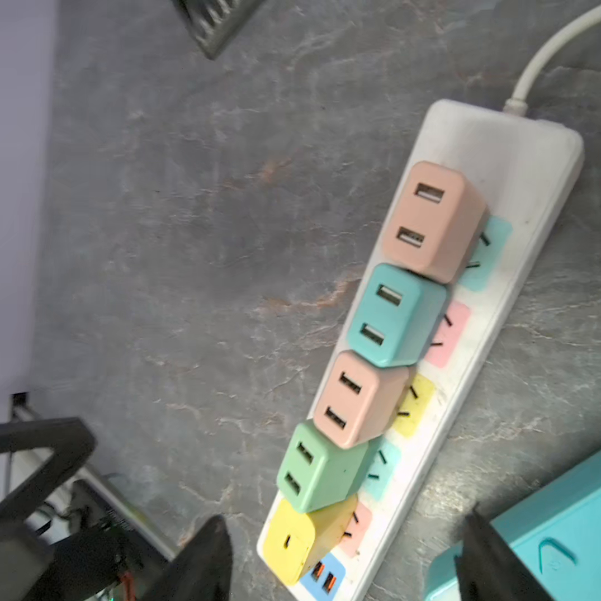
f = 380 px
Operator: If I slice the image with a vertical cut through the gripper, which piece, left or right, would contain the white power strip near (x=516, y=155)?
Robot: Right
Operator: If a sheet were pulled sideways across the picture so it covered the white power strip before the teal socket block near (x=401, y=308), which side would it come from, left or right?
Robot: Right
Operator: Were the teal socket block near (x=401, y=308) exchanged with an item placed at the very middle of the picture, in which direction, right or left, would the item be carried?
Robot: Right
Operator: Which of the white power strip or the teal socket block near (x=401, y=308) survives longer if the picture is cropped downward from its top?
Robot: The teal socket block
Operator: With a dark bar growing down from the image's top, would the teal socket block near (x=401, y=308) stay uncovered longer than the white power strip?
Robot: Yes
